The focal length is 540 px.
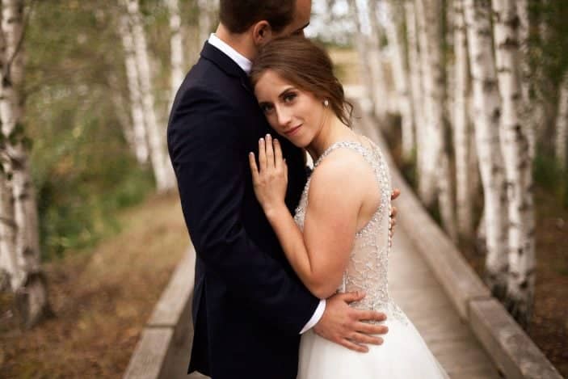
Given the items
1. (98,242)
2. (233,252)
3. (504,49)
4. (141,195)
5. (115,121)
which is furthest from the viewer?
(115,121)

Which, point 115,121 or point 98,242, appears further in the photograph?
point 115,121

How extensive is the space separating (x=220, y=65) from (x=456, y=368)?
298 cm

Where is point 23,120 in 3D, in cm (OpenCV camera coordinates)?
(-223, -59, 463)

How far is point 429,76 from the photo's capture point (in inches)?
296

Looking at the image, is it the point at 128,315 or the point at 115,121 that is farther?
the point at 115,121

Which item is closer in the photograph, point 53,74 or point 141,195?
point 53,74

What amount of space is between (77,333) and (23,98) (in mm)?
2032

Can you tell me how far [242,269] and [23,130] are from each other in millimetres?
2972

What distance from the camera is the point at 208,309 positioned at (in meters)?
2.08

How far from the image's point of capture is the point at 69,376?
3893 mm

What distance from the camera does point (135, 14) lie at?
228 inches

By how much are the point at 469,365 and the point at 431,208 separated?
5096 mm

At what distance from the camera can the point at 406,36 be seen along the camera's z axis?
52.5ft

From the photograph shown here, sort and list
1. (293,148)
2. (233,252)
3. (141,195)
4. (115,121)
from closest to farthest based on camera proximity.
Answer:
(233,252) < (293,148) < (141,195) < (115,121)

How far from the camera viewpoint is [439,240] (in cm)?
611

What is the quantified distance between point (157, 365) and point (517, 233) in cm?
277

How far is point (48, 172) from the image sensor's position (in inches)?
378

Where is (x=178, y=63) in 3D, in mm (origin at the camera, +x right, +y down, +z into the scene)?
(-2085, -2502, 10750)

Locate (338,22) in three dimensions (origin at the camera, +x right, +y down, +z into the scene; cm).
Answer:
(157, -485, 1570)

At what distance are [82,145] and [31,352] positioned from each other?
8485 mm

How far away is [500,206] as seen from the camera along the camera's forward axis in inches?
180

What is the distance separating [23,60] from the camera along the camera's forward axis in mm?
4773
